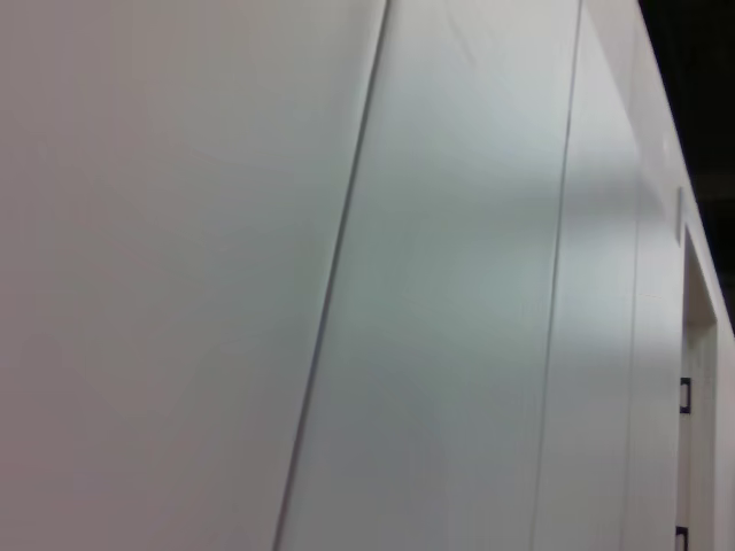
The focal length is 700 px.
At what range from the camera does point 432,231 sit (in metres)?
0.515

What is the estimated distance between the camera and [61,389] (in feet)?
0.842

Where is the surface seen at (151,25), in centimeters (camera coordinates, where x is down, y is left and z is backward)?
(-10.8, 8.9, -30.1)

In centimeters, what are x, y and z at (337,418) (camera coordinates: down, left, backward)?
(7.9, 1.3, -39.6)

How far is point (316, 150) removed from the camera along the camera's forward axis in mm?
398

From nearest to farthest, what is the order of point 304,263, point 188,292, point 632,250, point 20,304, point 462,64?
1. point 20,304
2. point 188,292
3. point 304,263
4. point 462,64
5. point 632,250

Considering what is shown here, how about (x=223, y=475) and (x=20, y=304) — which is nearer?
(x=20, y=304)

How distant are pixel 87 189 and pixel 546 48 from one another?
25.38 inches

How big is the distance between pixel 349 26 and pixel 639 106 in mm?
1051

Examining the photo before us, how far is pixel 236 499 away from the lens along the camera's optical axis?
0.326 m

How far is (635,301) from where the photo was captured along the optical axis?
1133mm

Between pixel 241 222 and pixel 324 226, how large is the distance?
70 millimetres

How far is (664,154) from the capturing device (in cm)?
157.6

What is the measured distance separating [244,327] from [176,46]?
0.132m

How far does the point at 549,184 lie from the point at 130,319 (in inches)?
22.96

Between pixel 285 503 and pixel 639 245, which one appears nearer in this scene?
pixel 285 503

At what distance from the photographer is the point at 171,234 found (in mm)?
304

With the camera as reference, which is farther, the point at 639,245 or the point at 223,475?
the point at 639,245

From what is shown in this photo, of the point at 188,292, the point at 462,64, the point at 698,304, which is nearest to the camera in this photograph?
the point at 188,292

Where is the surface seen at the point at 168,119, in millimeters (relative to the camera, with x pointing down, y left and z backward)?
(-69, 84, -307)

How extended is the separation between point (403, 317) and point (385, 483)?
0.108m

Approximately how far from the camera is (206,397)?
0.315 m

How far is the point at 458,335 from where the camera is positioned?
541 mm
